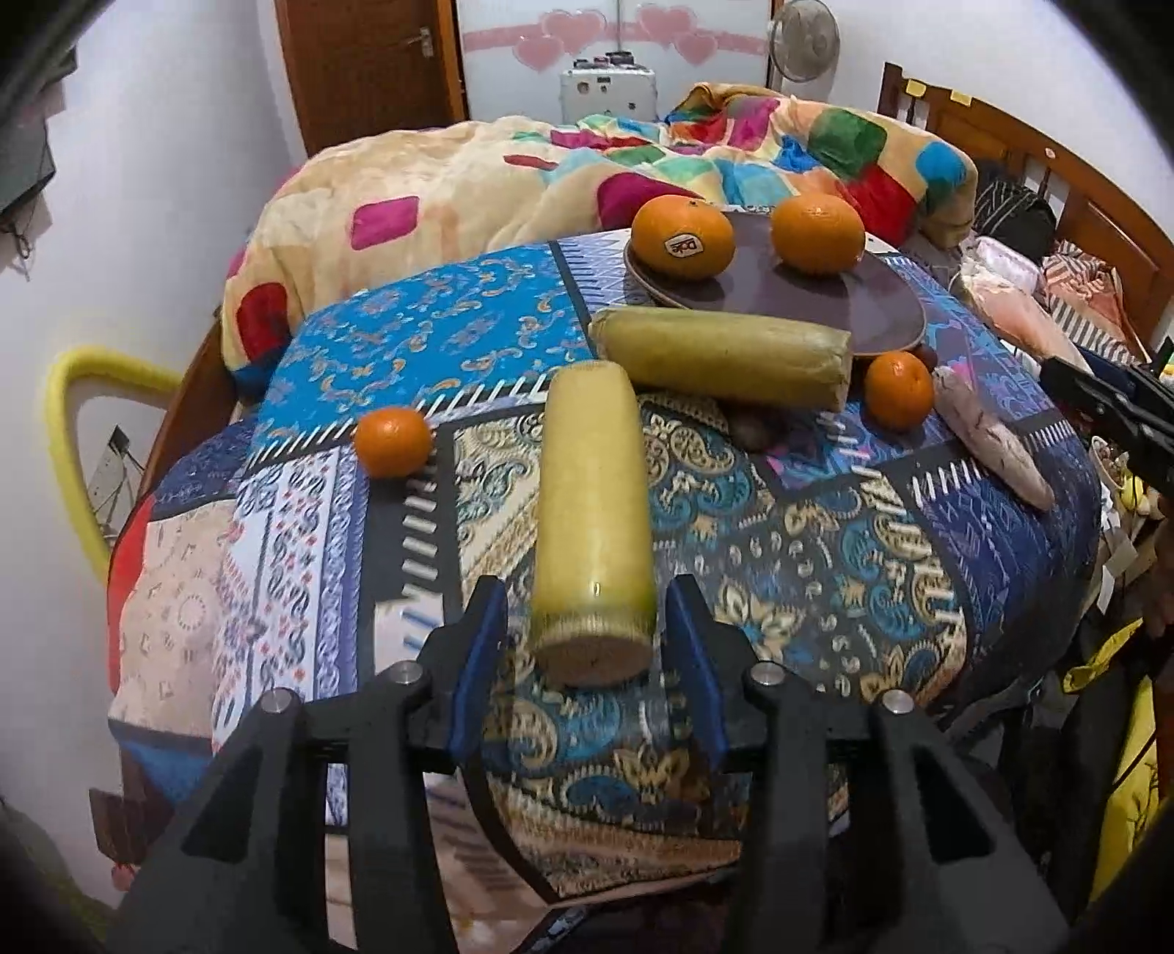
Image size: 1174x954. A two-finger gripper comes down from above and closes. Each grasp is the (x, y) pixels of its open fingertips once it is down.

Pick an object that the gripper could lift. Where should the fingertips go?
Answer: [[329, 498], [480, 431]]

